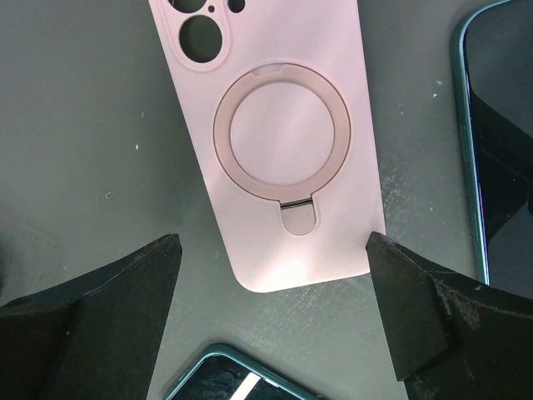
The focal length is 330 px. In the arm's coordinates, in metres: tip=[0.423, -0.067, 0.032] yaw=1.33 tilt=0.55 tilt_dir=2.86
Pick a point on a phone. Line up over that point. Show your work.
Phone: at (222, 374)
Going straight down, the gripper lands at: (272, 237)
Offset right in the picture: about -0.029 m
Offset up in the picture: about -0.091 m
Picture right, in the arm's axes = (cos(yaw), sin(yaw)) = (cos(1.33), sin(1.33)) = (0.238, 0.971)
Picture up, in the arm's axes = (-sin(yaw), cos(yaw)) = (-0.971, 0.238)
Move = offset right * picture right + offset up * picture up = -0.029 * (0.238, 0.971) + (-0.091) * (-0.971, 0.238) = (0.081, -0.050) m
New position = tip + move = (0.423, -0.067) + (0.081, -0.050) = (0.504, -0.117) m
Length of the move = sqrt(0.081^2 + (-0.050)^2) = 0.095 m
Lined up before moving (within 0.02 m)? 0.095 >= 0.02, so no
